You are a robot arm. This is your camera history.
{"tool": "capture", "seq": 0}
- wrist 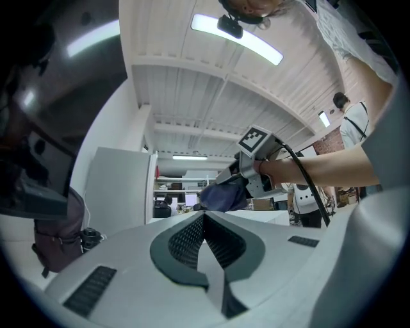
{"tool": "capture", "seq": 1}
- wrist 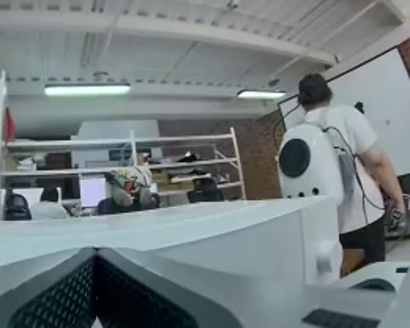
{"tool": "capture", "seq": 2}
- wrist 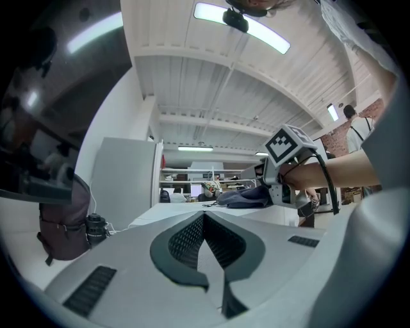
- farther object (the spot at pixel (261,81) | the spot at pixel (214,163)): the spot at pixel (214,163)
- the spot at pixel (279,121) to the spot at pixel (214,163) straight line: 3.21 m
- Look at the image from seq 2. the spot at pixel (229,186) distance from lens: 3.70 m
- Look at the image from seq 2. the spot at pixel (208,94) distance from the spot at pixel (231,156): 3.13 m
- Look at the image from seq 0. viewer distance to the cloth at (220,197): 0.25 m
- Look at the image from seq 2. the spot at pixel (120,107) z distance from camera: 0.83 m
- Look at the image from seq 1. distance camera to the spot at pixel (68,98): 3.31 m
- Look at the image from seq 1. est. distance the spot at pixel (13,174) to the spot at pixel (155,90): 2.75 m
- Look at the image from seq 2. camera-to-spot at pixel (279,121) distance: 2.54 m
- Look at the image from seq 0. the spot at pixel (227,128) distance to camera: 2.67 m
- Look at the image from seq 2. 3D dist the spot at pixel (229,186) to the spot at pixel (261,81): 3.46 m
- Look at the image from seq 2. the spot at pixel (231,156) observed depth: 4.43 m
